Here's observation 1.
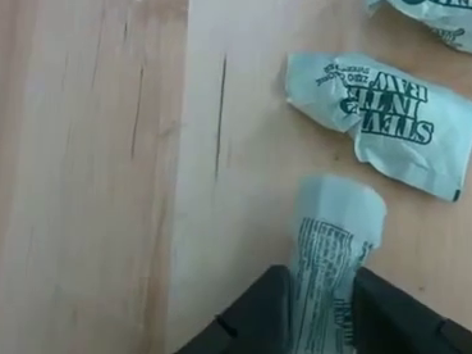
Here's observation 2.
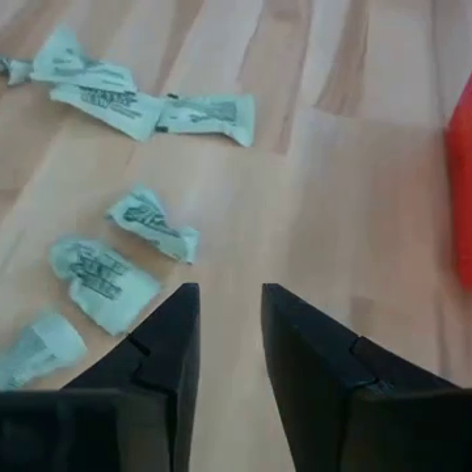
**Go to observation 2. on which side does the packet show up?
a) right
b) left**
b) left

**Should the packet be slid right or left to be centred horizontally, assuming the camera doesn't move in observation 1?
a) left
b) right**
a) left

